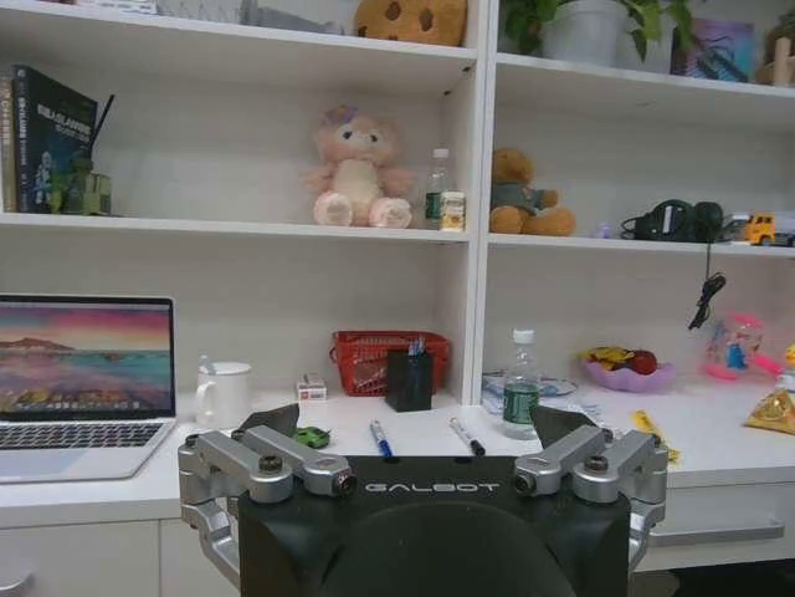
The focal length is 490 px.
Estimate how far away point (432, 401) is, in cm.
100.3
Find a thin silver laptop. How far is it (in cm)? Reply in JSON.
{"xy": [87, 361], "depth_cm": 77.7}
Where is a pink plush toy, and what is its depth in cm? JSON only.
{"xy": [357, 185], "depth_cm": 99.8}
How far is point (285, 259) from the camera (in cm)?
112.7
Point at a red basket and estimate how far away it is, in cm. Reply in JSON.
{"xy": [360, 351], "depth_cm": 99.3}
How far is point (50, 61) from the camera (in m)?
0.995
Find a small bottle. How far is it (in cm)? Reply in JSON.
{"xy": [523, 376], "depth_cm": 78.3}
